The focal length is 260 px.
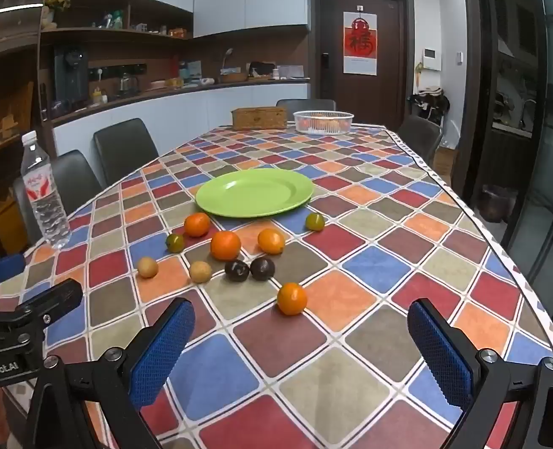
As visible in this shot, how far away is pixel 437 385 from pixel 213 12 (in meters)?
2.566

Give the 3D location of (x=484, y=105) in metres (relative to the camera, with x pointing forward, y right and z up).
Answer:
(1.333, 1.529, 0.903)

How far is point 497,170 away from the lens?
61.60 inches

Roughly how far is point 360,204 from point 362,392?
1.108 ft

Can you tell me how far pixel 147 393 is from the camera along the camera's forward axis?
0.064m

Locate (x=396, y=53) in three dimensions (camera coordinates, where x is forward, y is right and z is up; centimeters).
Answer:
(193.8, 111.9, 167.0)

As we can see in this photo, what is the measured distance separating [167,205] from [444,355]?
0.507 meters

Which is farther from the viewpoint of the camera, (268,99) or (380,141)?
(268,99)

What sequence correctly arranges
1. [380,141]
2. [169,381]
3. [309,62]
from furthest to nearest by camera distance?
[309,62] > [380,141] > [169,381]

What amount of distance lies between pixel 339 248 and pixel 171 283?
0.719 ft

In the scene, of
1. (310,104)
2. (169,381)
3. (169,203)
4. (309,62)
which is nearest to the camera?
(169,381)

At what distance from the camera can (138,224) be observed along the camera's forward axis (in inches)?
16.80

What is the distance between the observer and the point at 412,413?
0.142 metres

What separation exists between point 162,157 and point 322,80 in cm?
200.4

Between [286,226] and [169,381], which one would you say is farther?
[286,226]

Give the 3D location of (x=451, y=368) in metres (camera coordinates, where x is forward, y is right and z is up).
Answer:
(0.060, 0.055, -0.047)

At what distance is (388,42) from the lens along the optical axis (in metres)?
1.898

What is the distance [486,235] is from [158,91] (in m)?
2.061

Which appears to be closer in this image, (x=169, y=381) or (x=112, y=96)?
(x=169, y=381)

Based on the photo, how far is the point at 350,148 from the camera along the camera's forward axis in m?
0.795

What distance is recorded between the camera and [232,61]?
2105mm

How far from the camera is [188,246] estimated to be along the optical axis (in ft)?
1.184

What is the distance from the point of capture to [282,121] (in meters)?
1.109
